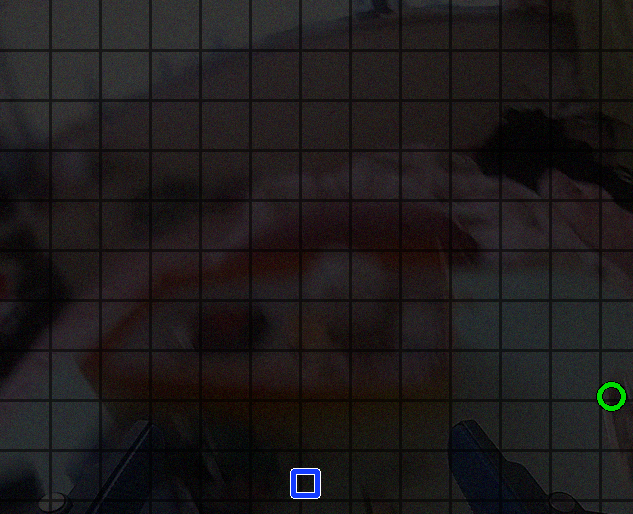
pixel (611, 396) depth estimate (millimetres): 158
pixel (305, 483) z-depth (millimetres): 164
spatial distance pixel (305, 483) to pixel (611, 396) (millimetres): 190
